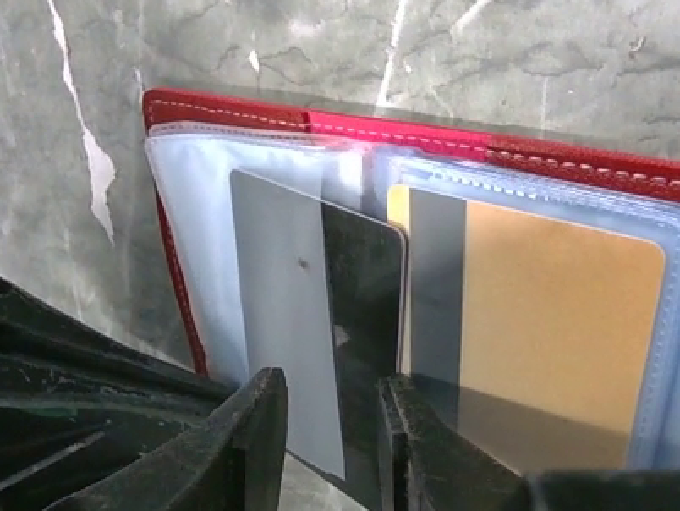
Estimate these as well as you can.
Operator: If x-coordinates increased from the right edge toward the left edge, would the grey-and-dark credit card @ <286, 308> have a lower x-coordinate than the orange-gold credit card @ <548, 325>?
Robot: no
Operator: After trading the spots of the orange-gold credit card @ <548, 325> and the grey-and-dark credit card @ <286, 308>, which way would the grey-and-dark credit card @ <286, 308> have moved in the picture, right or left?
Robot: right
